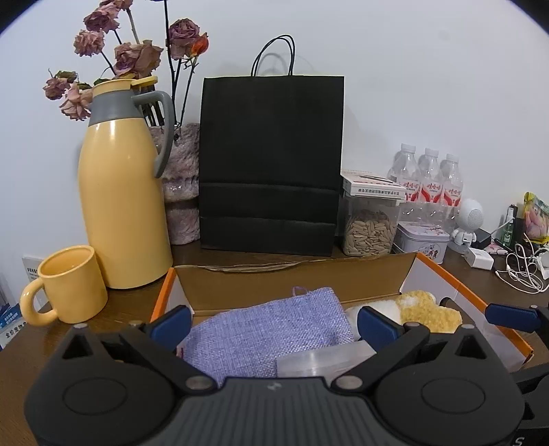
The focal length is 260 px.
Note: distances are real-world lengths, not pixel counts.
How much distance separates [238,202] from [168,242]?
0.464 ft

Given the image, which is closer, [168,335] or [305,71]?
[168,335]

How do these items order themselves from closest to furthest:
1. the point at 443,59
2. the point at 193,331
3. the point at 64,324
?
1. the point at 193,331
2. the point at 64,324
3. the point at 443,59

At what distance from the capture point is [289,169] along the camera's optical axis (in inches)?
16.52

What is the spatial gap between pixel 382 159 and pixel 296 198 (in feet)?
0.77

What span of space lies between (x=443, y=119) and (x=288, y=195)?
42.1 centimetres

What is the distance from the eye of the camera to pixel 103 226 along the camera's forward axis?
11.69 inches

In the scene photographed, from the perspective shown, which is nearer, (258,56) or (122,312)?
(122,312)

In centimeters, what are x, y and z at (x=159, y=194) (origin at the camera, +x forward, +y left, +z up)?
(35.0, 17.5, 8.0)

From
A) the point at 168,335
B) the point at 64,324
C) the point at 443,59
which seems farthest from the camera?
the point at 443,59

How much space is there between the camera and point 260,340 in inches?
7.09

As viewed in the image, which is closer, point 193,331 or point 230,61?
point 193,331

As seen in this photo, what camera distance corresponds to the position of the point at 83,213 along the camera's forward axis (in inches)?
11.71

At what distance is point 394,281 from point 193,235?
0.38m

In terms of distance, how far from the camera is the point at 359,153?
50.0 centimetres

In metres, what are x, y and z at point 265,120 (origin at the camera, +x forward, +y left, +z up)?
(0.392, 0.016, 0.215)

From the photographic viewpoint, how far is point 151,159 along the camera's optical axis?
315mm

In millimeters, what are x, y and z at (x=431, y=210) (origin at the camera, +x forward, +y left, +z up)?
(483, -345, 82)

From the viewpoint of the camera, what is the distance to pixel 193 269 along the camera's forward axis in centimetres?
27.3

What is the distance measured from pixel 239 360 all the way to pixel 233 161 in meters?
0.35

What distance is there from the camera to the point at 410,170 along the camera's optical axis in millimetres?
474

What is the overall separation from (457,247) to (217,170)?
0.56 m

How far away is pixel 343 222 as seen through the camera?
0.47 metres
